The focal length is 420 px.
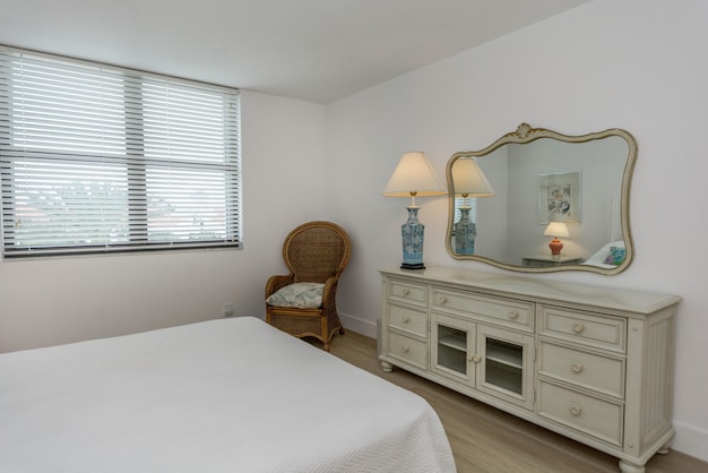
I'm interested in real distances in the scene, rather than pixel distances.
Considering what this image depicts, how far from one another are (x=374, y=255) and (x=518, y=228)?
5.08 feet

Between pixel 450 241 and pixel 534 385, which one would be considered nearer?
pixel 534 385

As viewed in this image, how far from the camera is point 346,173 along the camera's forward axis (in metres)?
4.36

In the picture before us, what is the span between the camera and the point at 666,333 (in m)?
2.07

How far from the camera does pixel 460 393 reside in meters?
2.72

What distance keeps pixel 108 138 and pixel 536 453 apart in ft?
12.2

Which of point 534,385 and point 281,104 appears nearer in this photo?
point 534,385

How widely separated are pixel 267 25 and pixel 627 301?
2583 millimetres

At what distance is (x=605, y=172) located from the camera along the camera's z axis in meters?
2.37

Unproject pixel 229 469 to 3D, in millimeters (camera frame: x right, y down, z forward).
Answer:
(-319, 594, 1068)

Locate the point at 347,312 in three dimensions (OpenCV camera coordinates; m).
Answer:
(-0.07, 0.80, 4.39)

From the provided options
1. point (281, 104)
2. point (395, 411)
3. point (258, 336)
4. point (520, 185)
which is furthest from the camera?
point (281, 104)

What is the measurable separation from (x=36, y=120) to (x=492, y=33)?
11.0 ft

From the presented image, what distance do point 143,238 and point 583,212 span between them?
11.0 ft

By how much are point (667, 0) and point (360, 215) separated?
2.77 metres

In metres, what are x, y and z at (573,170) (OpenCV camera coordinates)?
(1.32, -0.40, 2.51)

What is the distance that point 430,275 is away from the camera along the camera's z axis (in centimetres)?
287

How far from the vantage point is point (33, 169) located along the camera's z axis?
123 inches

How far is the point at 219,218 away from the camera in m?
4.03

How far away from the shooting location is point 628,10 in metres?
2.27

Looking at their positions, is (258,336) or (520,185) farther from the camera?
(520,185)

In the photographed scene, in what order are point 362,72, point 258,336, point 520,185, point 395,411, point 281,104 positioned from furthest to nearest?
point 281,104 → point 362,72 → point 520,185 → point 258,336 → point 395,411

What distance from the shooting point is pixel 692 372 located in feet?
6.90
